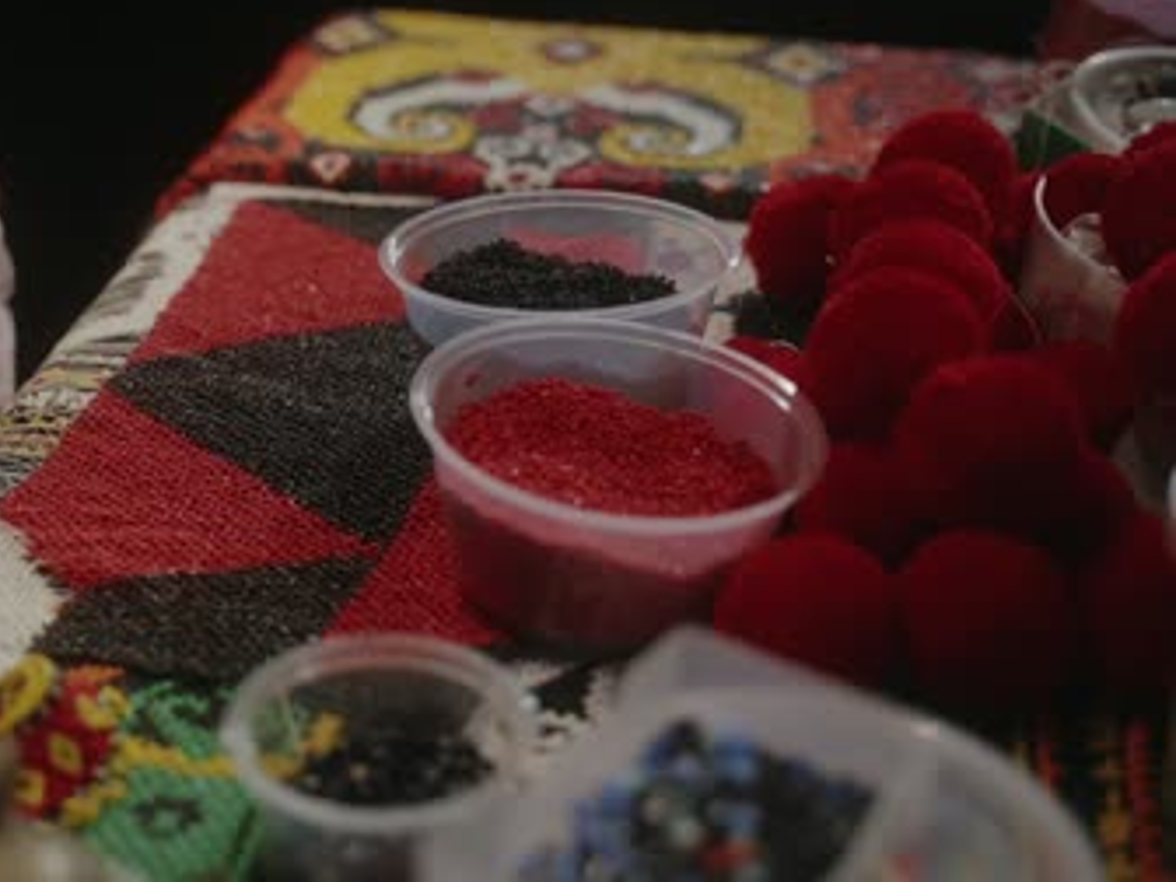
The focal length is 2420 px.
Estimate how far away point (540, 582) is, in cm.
68.1
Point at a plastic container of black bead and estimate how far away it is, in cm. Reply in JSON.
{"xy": [558, 260], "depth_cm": 81.0}
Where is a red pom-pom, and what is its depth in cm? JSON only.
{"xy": [995, 442], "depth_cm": 63.9}
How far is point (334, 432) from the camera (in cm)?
78.2
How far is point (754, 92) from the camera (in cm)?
103.2
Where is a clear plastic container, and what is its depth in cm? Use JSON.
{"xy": [607, 547], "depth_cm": 66.9}
